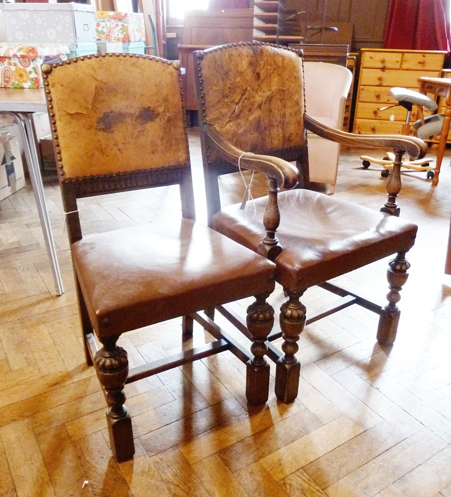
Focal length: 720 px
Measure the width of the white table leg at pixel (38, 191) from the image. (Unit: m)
0.03 meters
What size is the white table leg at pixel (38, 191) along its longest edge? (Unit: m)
0.68 meters
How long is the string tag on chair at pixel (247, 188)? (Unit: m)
0.21 meters
